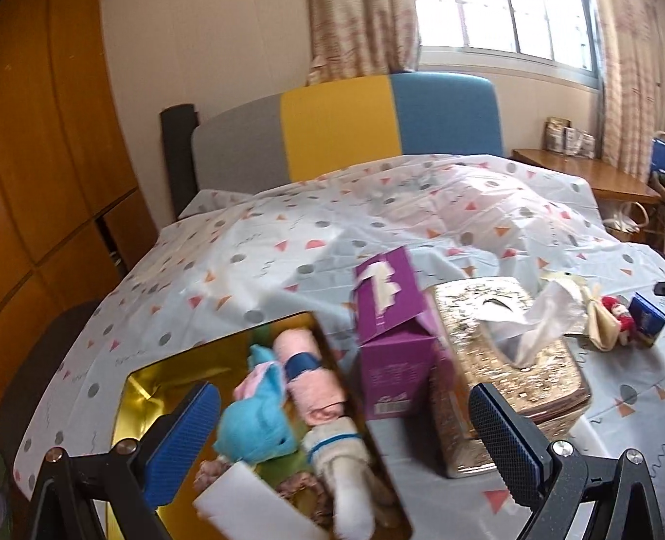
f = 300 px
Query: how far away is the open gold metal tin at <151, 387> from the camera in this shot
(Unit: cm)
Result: Looks like 34.1 centimeters.
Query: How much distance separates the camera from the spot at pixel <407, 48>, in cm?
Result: The spot at pixel <407, 48> sits about 85.6 centimeters away.
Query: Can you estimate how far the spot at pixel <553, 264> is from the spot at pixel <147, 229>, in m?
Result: Roughly 1.647 meters.
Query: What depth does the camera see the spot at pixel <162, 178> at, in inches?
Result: Close to 50.9 inches.
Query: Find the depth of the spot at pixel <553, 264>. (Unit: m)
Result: The camera is 0.419 meters from the spot at pixel <553, 264>.
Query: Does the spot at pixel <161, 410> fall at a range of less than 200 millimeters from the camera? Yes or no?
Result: no
